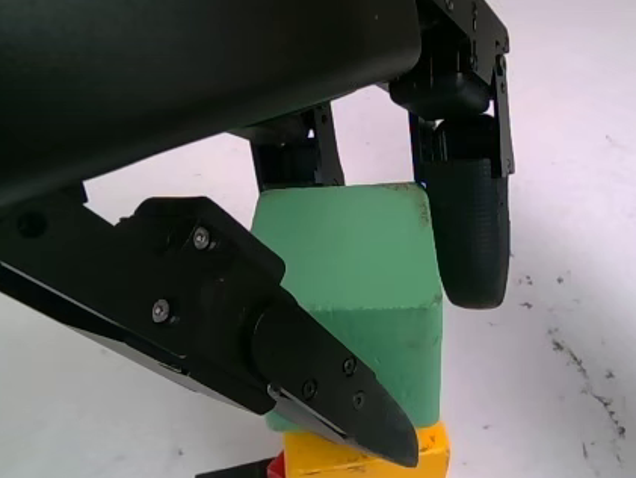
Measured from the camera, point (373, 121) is 436 mm away.
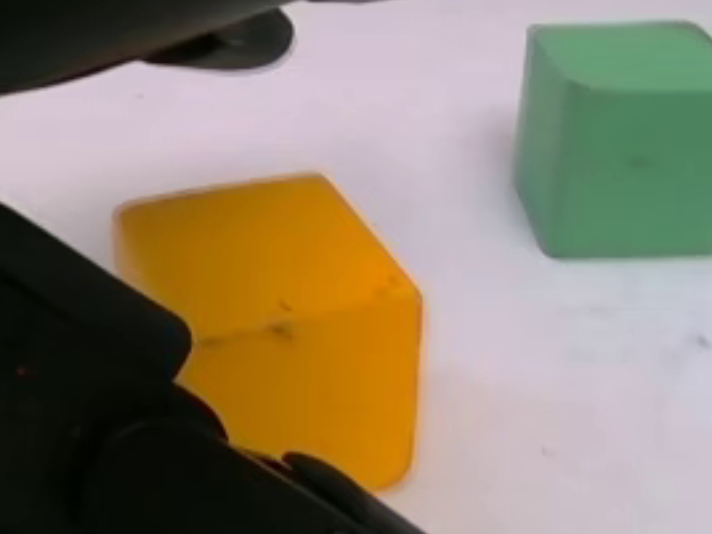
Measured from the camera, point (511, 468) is 227 mm away.
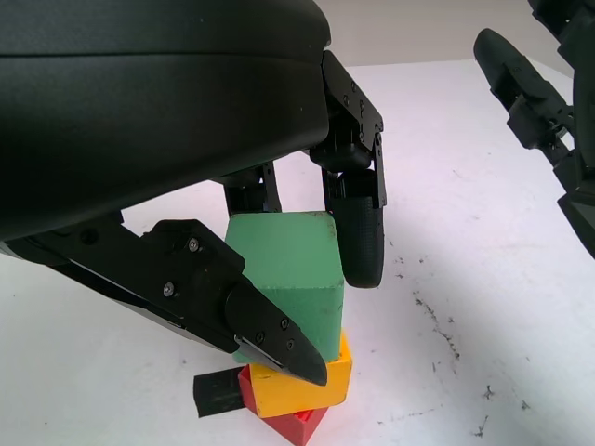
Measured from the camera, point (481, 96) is 617 mm away.
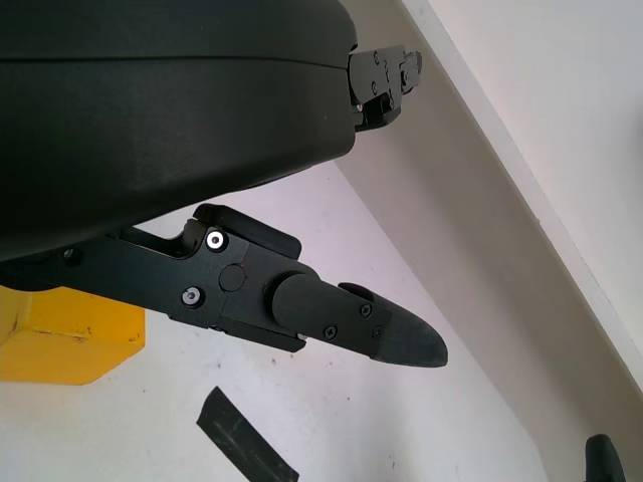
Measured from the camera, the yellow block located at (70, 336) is 138 mm away.
